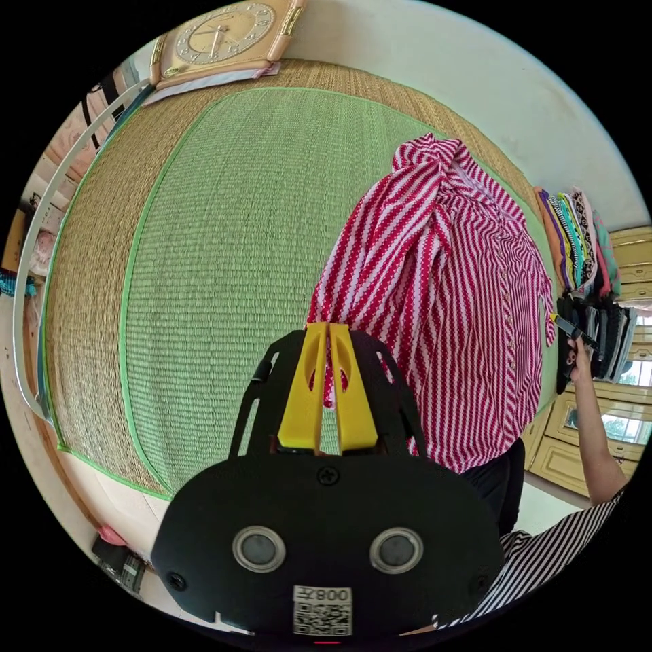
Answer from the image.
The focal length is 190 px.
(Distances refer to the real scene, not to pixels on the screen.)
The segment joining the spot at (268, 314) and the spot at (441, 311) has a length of 7.6 inches.
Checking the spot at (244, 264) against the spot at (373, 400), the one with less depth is the spot at (373, 400).
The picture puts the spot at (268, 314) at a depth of 6.4 inches.
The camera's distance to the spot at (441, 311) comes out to 8.1 inches.
